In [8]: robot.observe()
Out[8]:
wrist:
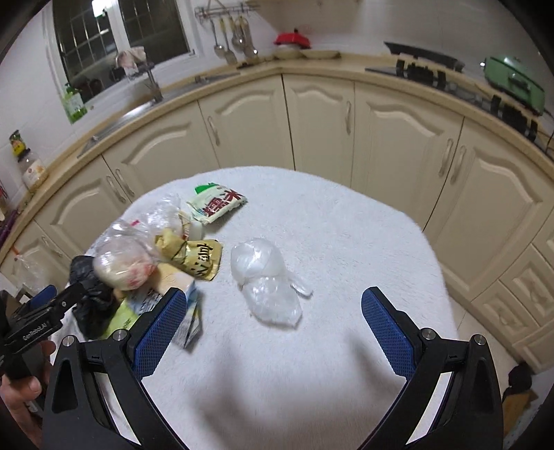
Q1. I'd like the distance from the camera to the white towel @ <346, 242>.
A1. Depth: 220 millimeters.

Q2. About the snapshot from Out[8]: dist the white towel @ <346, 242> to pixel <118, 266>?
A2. I get 229 millimeters.

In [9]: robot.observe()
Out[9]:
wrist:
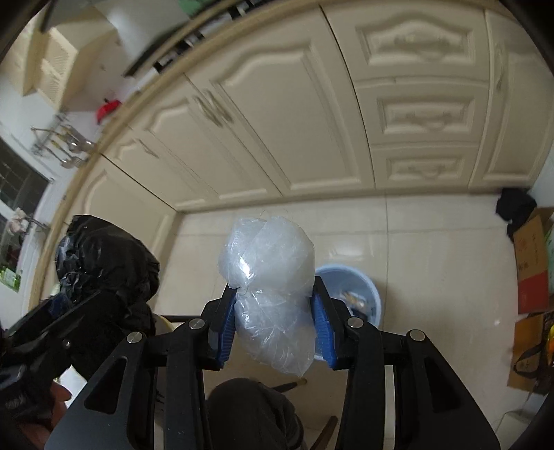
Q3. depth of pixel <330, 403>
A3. Looks like 544 millimeters.

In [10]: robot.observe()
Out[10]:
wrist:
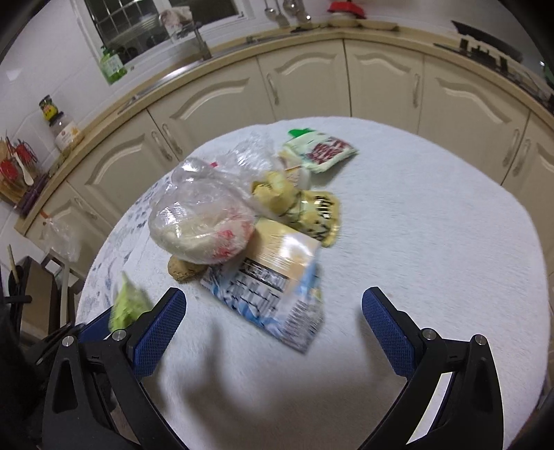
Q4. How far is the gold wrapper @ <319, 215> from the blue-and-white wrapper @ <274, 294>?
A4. roughly 67 millimeters

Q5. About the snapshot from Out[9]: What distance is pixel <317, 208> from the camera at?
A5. It's about 957 millimeters away.

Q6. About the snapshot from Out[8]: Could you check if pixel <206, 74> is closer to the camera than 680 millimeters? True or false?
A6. false

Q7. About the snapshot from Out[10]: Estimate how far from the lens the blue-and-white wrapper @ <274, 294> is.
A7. Its depth is about 124 millimeters.

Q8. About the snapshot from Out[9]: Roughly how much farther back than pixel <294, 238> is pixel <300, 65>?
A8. About 298 millimeters.

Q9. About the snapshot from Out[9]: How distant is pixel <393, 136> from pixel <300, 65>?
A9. approx 340 millimeters

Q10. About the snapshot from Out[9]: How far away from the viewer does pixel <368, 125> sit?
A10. It's roughly 520 millimeters from the lens.

